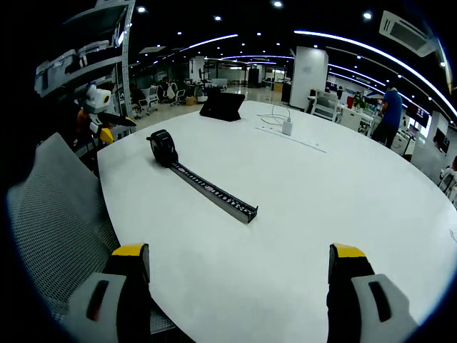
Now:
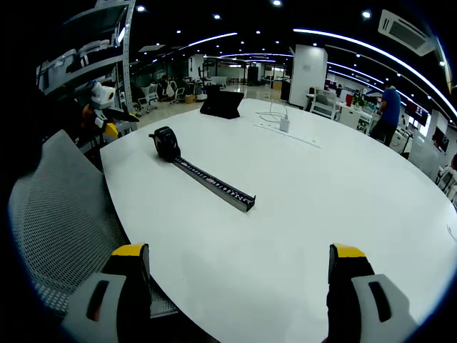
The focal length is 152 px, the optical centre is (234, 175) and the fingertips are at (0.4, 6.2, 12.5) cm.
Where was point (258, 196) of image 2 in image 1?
[261, 207]
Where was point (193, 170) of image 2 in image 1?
[191, 176]
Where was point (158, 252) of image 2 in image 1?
[155, 263]
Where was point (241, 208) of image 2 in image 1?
[242, 219]
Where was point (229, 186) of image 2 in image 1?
[229, 195]
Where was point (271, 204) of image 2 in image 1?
[274, 214]
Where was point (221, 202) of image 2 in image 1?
[221, 213]
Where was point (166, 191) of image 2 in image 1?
[162, 199]
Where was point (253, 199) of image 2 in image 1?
[255, 209]
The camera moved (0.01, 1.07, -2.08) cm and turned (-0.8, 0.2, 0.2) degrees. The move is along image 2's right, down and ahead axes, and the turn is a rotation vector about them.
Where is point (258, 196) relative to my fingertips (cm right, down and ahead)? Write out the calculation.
Match in image 1: (261, 207)
Lens distortion: small
Without the rotation = (261, 207) rotated by (0.8, -0.2, -0.2) degrees = (260, 205)
Disparity in y = 205 - 196 = 9 px, too small to triangulate
Depth: about 29.3 cm
Right of the camera = (x - centre x) * depth / focal length = (258 - 234) * 29.3 / 152 = 4.6 cm
Down from the camera = (y - centre y) * depth / focal length = (196 - 175) * 29.3 / 152 = 4.0 cm
From the fingertips = (right, down, depth) - fingertips = (4.6, 4.0, 29.3) - (0.4, 6.2, 12.5) = (4.2, -2.2, 16.8) cm
Is that point where the fingertips would close? no
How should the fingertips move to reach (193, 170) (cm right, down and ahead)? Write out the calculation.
Match in image 1: (191, 176)
Lens distortion: small
Without the rotation = (191, 176) rotated by (0.8, -0.2, -0.2) degrees = (190, 174)
Disparity in y = 174 - 170 = 4 px, too small to triangulate
Depth: about 34.2 cm
Right of the camera: about -9.6 cm
Down from the camera: about -1.2 cm
From the fingertips = (right, down, depth) - fingertips = (-9.6, -1.2, 34.2) - (0.4, 6.2, 12.5) = (-10.0, -7.4, 21.7) cm
Is that point where the fingertips would close? no
